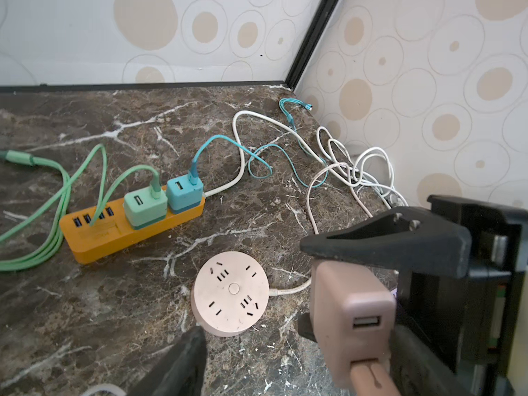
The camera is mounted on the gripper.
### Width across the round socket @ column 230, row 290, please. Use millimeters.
~98 mm.

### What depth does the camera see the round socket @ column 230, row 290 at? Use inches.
~12 in.

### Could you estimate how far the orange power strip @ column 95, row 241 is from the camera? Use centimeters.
~27 cm.

